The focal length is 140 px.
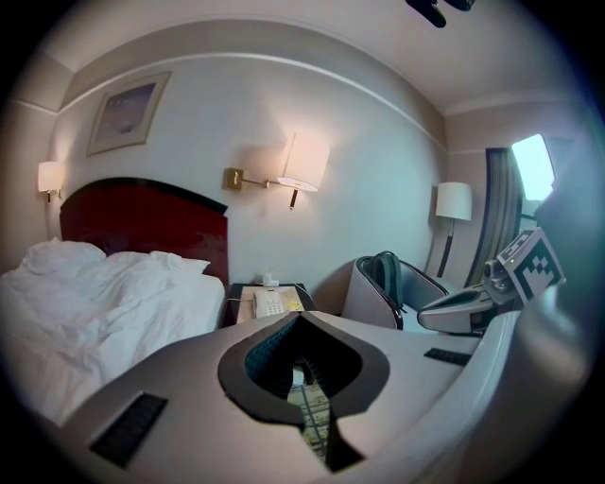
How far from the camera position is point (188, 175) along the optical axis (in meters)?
0.71

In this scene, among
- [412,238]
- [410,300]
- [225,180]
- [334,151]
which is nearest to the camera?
[225,180]

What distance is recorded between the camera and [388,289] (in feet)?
3.05

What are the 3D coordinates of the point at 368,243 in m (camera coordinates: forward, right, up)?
(1.180, 0.607, -0.038)

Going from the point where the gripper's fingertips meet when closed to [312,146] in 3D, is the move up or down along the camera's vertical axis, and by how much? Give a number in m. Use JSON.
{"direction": "up", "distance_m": 0.536}

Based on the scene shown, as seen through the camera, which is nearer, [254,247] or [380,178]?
[254,247]

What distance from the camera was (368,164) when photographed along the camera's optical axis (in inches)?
39.74

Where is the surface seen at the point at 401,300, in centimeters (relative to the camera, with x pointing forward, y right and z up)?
(96.4, 83.0, -49.5)

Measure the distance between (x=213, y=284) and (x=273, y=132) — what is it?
1009mm

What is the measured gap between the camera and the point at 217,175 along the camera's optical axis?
76.4 cm

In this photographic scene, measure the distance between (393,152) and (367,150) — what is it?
33.6cm

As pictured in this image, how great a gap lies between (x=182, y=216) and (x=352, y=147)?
1.27 meters

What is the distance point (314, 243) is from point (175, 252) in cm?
96.1

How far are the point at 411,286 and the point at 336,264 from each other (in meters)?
0.75

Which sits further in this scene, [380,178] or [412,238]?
[412,238]

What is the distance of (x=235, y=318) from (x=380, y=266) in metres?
0.99

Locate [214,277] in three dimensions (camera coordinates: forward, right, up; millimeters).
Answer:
(830, -543, -248)

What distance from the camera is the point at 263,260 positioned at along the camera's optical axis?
3.169 ft

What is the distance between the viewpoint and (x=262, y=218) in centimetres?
90.1

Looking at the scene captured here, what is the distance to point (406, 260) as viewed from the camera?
1.42m

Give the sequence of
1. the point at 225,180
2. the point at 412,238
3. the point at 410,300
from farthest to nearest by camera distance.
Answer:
the point at 412,238
the point at 410,300
the point at 225,180

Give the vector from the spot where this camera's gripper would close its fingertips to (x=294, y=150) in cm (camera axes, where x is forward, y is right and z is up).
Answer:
(54.3, -2.9, 49.7)

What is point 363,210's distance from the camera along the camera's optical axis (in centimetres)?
108.9

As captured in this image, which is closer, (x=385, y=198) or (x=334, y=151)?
(x=334, y=151)

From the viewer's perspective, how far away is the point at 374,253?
123.4 centimetres

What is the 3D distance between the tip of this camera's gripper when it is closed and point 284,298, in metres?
0.81

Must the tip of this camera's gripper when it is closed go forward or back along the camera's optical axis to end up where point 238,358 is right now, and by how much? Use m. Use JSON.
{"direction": "back", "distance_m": 0.062}
